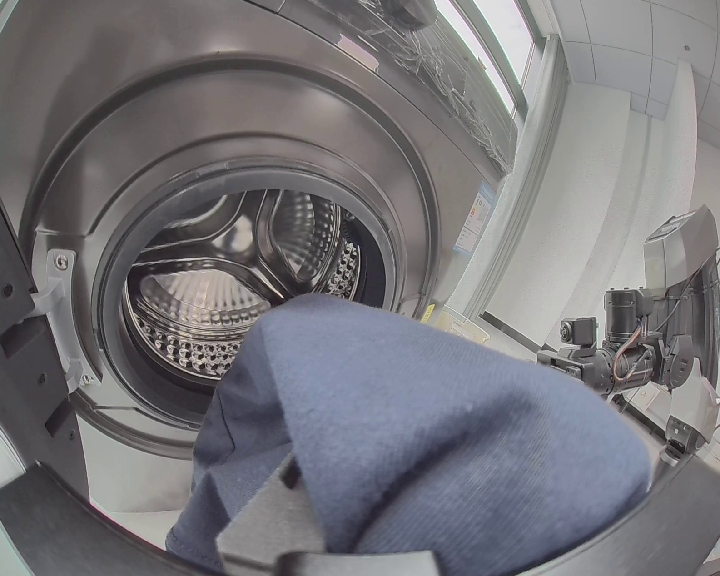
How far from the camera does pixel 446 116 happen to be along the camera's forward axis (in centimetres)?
19.9

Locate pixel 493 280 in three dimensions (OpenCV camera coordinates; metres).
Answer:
(1.242, -0.067, 2.021)

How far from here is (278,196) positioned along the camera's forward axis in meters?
0.427

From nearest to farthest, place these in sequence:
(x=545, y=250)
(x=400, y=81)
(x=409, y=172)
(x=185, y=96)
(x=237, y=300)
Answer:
(x=185, y=96) → (x=400, y=81) → (x=409, y=172) → (x=237, y=300) → (x=545, y=250)

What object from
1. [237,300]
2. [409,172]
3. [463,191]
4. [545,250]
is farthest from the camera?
[545,250]

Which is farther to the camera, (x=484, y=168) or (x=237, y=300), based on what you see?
(x=237, y=300)

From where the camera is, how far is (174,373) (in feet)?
0.787

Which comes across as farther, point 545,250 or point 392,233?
point 545,250

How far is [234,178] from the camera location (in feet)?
0.451

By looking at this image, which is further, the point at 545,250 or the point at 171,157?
the point at 545,250

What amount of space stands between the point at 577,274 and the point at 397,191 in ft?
7.754

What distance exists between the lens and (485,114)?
0.223 metres

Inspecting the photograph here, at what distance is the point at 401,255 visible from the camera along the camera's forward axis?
0.921 ft

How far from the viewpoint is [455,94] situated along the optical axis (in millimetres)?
183

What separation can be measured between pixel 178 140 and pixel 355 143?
13.4 centimetres

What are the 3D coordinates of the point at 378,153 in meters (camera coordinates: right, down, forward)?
(0.016, -0.122, 0.193)

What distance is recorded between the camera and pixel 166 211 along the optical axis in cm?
12.1

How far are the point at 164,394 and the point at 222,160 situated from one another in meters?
0.245

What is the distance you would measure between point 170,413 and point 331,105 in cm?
33.3

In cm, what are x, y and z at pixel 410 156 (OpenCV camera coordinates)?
(5.0, -12.9, 20.8)

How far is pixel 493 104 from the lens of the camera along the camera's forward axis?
0.230 meters

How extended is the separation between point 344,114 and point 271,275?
1.356ft

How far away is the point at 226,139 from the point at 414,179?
0.582ft
